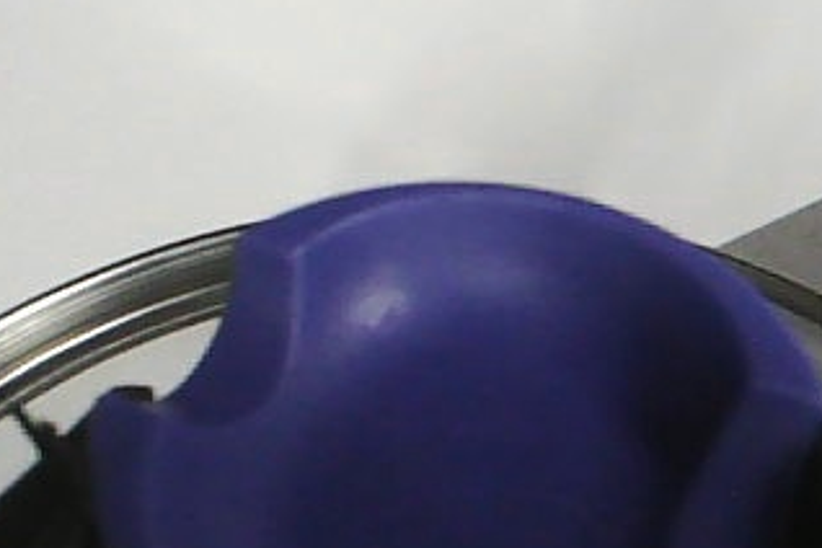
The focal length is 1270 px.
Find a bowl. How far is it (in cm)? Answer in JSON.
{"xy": [453, 510], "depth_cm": 10.9}
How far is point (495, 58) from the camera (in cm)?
49.5
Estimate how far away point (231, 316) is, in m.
0.12
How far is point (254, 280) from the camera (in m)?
0.12
